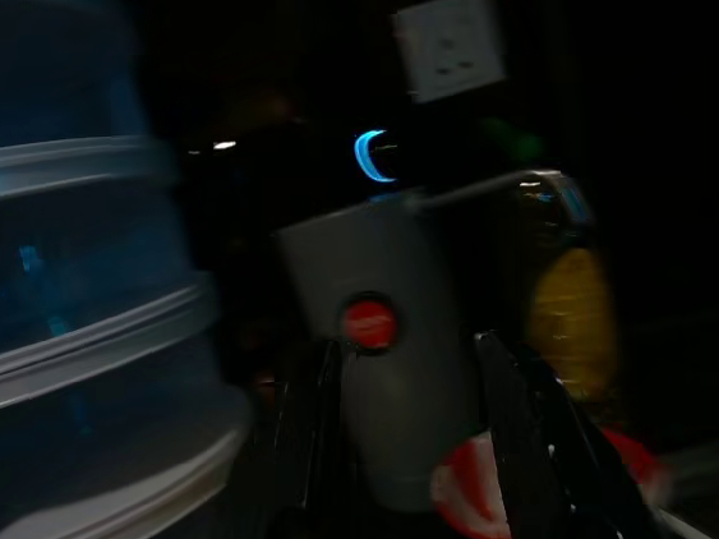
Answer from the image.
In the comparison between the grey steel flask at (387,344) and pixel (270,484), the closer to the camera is pixel (270,484).
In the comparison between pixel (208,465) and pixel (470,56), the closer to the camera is pixel (208,465).
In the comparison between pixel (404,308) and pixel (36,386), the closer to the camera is pixel (36,386).
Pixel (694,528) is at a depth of 37.2 centimeters.
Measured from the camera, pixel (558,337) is 43.5 centimeters away.
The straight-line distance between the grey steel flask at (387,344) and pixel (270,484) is 34.4 centimeters.
